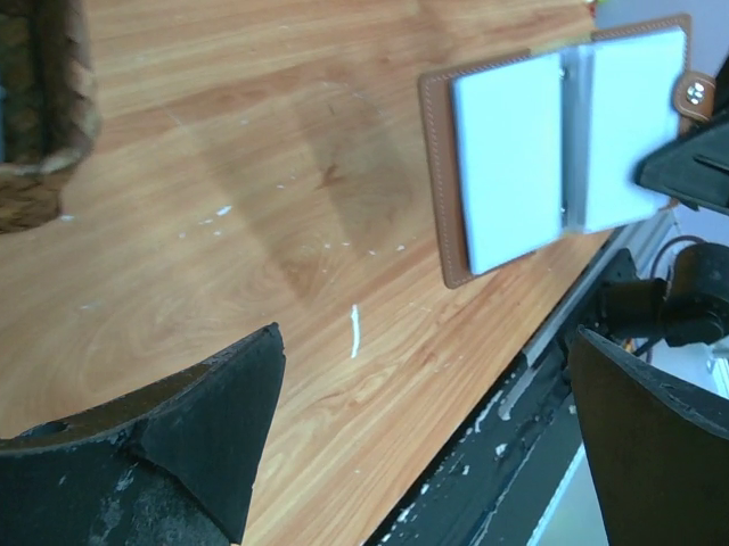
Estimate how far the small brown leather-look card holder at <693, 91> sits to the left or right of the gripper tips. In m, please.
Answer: 0.136 meters right
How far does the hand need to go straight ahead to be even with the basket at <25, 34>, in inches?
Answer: 5.2 inches
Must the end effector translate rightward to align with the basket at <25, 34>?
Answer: no
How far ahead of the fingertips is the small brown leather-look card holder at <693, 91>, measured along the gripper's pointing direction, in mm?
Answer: 154 millimeters
